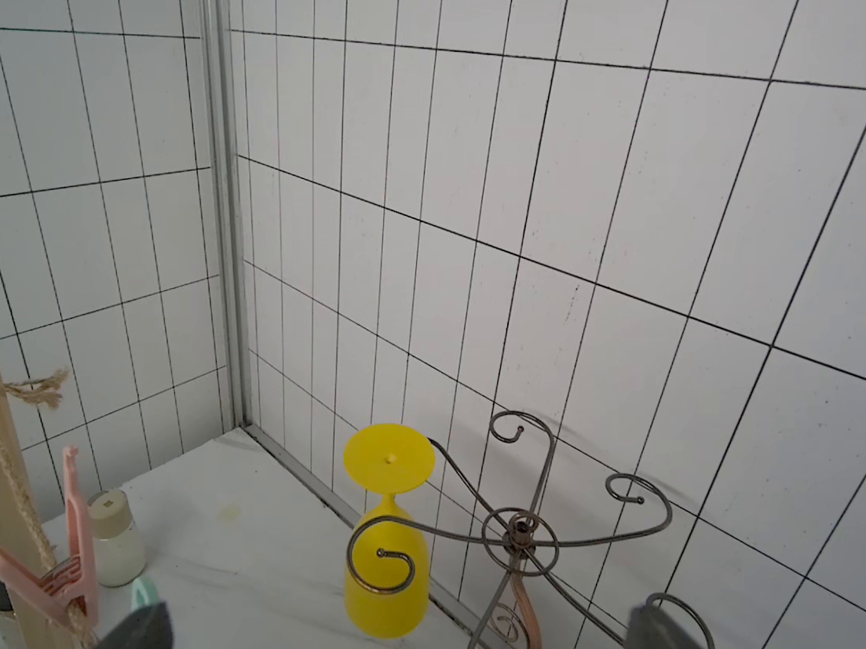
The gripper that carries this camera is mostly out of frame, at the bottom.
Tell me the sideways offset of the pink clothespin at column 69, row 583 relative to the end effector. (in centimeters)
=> left by 13.2 centimeters
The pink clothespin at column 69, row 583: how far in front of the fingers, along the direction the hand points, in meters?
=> 0.082 meters
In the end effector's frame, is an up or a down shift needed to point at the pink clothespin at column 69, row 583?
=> down
